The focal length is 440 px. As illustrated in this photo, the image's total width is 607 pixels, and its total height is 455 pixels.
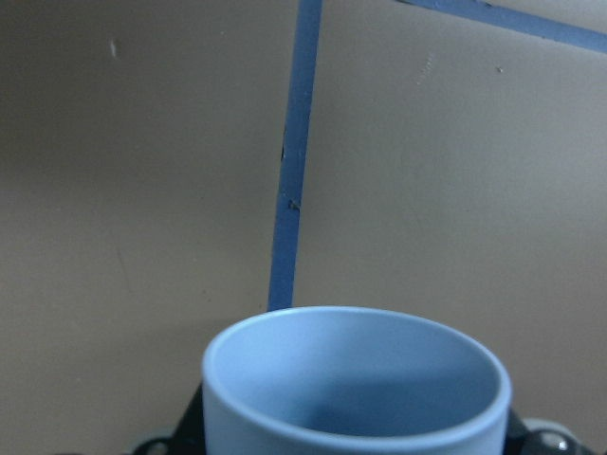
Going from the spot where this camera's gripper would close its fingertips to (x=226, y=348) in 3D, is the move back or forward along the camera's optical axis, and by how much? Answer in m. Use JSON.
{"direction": "back", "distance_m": 0.018}

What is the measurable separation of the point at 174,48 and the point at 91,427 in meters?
0.150

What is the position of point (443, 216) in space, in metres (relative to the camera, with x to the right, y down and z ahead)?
(0.063, -0.006, 0.200)

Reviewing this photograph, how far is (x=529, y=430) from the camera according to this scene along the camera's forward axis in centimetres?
10.6

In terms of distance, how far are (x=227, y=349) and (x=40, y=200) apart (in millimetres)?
91

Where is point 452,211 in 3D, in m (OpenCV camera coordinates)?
(0.068, -0.008, 0.201)

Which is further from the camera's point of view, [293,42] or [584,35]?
[584,35]

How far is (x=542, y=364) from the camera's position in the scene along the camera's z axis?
21.0 cm

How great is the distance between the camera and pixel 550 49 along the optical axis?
215 mm

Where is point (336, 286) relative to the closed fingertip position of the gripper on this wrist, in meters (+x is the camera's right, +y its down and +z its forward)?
(0.001, -0.033, 0.027)

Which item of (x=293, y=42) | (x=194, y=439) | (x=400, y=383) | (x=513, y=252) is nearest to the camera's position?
(x=194, y=439)

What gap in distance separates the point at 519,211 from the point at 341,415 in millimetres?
131

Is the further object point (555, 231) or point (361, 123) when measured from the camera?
point (555, 231)

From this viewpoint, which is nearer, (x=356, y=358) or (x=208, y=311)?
(x=356, y=358)

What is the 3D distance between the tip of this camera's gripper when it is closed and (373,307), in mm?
42

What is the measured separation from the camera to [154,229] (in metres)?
0.172

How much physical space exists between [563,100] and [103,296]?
22.8cm

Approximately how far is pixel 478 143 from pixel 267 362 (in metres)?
0.140

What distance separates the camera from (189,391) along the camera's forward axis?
0.173 meters

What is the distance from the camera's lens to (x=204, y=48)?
0.178 m

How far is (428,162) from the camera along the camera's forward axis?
19.9 centimetres

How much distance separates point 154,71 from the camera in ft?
0.568

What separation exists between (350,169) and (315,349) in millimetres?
81

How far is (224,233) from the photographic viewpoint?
178 millimetres

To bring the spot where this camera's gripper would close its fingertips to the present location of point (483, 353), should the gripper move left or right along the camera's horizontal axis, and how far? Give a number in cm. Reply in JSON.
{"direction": "right", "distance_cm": 5.1}

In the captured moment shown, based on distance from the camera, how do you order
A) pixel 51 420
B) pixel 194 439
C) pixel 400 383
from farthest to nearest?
1. pixel 51 420
2. pixel 400 383
3. pixel 194 439

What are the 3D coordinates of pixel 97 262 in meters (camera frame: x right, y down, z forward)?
(-0.079, 0.013, 0.167)
